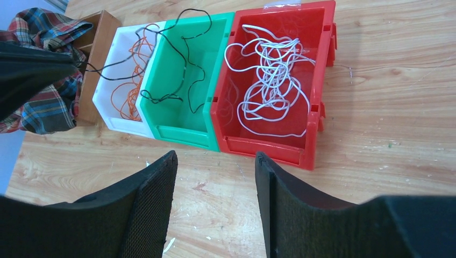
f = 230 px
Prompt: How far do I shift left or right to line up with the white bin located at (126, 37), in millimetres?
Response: 177mm to the left.

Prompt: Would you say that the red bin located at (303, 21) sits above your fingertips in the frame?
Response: Yes.

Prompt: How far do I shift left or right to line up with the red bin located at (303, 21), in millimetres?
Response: 96mm to the right.

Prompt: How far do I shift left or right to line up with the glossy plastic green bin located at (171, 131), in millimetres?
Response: 74mm to the left.

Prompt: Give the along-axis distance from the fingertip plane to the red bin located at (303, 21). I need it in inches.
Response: 7.5in.

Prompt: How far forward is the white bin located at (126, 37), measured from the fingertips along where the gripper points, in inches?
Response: 12.3in.

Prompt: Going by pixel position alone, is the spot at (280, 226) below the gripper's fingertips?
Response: Yes.

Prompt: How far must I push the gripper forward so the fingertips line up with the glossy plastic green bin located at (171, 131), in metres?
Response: 0.135m.

